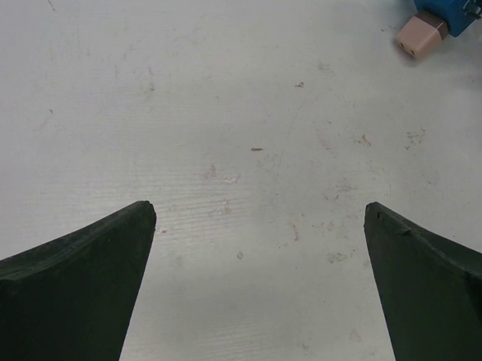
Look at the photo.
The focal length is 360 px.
Relative to my fingers, the cube @ (450, 3) is on my right.
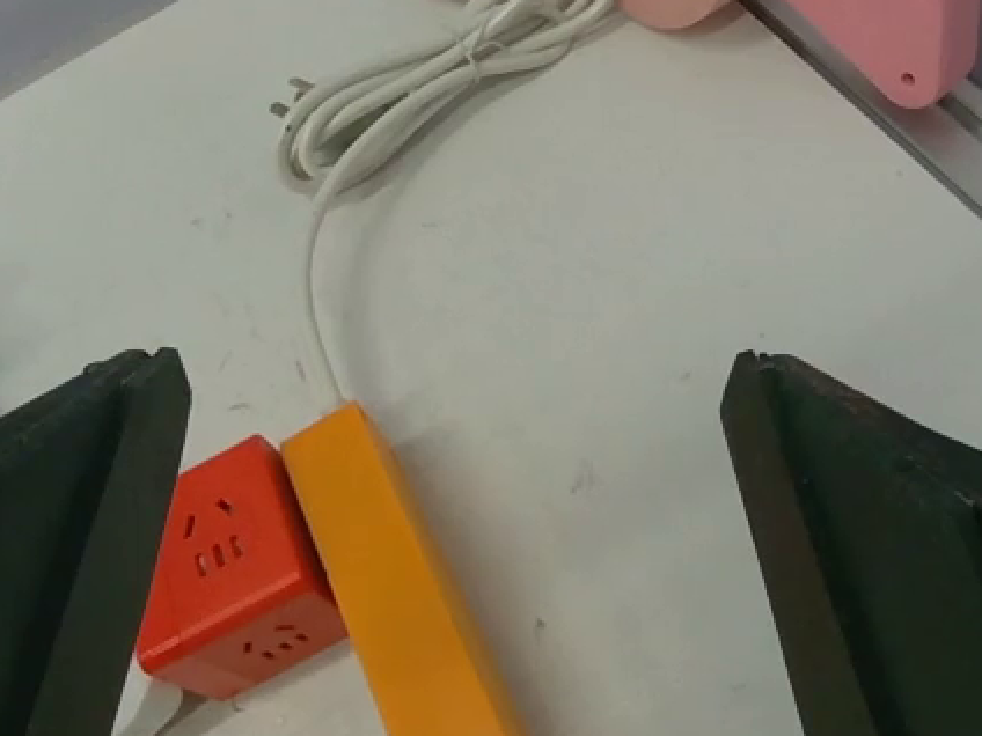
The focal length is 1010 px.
Relative to my fingers, the orange bar-shaped power strip @ (413, 619) is on my left.
